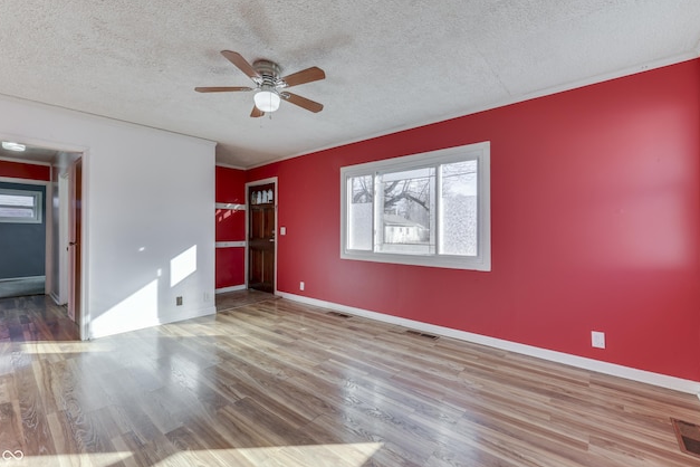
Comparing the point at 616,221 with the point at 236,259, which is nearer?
the point at 616,221

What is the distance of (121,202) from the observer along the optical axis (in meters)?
3.66

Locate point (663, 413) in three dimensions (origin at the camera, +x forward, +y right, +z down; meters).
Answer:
(2.00, 2.07, 1.19)

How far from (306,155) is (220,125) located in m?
1.56

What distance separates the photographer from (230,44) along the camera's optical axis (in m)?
2.13

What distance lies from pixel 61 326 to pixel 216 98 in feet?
11.2

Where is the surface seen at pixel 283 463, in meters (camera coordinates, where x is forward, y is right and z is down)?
(1.60, -0.35, 1.21)

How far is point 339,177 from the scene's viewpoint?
15.0ft

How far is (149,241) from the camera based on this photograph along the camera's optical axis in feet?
12.7

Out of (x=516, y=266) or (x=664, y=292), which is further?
(x=516, y=266)

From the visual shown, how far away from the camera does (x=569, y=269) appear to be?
2722mm

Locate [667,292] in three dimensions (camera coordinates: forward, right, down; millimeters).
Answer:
(2311, 2414, 447)

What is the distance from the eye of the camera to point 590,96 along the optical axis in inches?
103

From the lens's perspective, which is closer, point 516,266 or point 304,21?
point 304,21

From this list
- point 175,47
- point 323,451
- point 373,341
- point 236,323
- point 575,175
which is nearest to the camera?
point 323,451

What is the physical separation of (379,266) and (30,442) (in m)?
3.35

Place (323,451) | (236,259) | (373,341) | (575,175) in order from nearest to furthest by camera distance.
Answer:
(323,451) < (575,175) < (373,341) < (236,259)

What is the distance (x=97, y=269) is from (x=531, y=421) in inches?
174

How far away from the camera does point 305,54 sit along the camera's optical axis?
2.25m

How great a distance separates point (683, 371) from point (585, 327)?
0.61m

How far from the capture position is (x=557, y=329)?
2.78m

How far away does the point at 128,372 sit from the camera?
8.50ft

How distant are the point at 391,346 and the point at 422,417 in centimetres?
120
